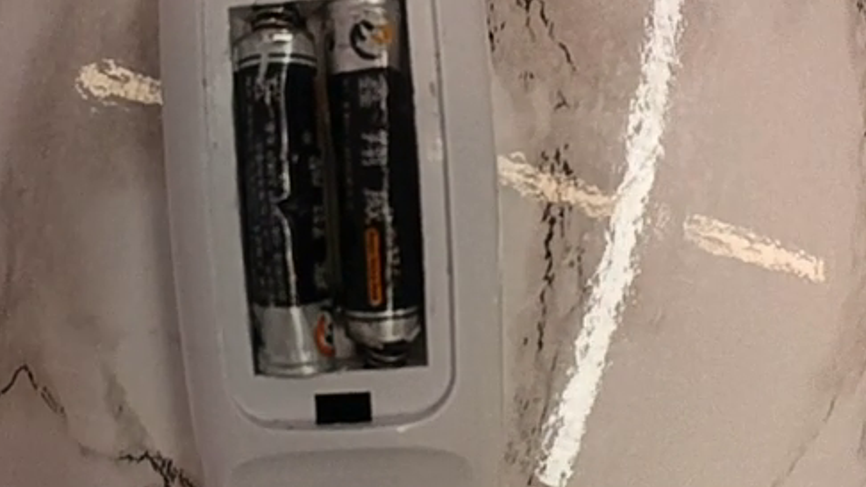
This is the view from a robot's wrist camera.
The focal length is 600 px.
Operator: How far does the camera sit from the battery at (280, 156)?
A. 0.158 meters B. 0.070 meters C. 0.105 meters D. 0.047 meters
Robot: B
